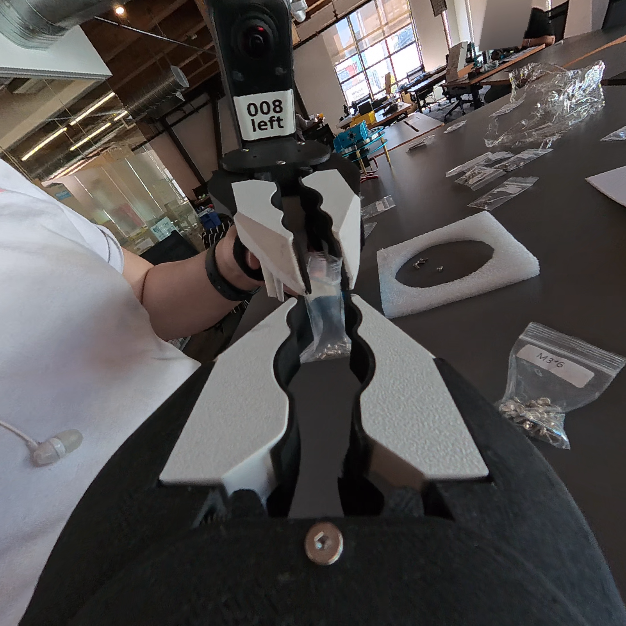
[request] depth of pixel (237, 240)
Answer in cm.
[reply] About 25.7 cm.
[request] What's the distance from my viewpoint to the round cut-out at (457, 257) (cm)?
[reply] About 29.0 cm.
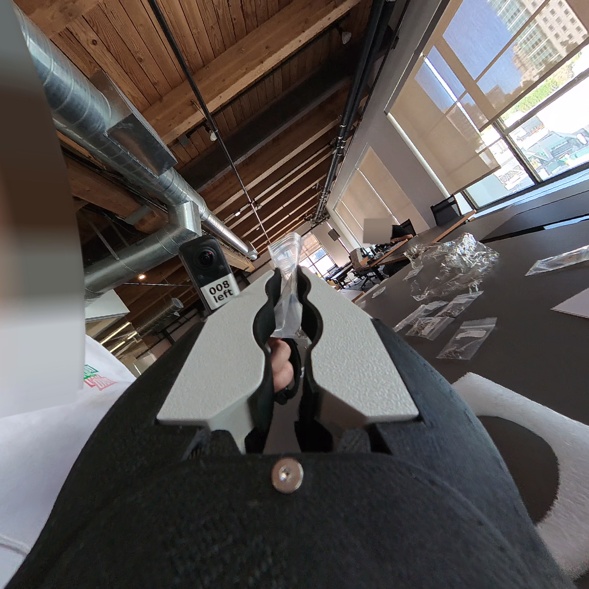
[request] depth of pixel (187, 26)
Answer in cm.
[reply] About 213.1 cm.
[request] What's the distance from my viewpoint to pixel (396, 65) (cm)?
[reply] About 389.2 cm.
